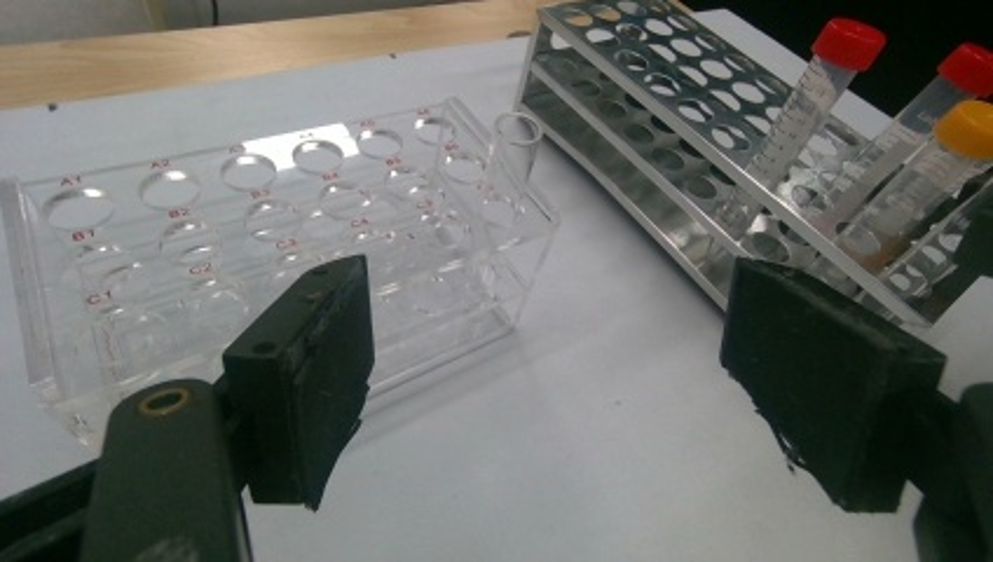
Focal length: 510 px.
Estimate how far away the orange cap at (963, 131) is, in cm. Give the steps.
True span ≈ 1.9 cm
Opposite edges: (963, 101), (963, 155)
Span in pixels = 155 - 101 = 54 px
Distance = focal length · true span / span in pixels = 510 · 1.9 / 54 = 17.9 cm
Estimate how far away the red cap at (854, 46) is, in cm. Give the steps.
True span ≈ 2.0 cm
Opposite edges: (823, 31), (873, 56)
Span in pixels = √((873 - 823)² + (56 - 31)²) = 56 px
Distance = focal length · true span / span in pixels = 510 · 2.0 / 56 = 18.2 cm
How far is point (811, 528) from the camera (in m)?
0.21
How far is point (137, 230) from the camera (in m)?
0.15
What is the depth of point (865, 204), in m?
0.23
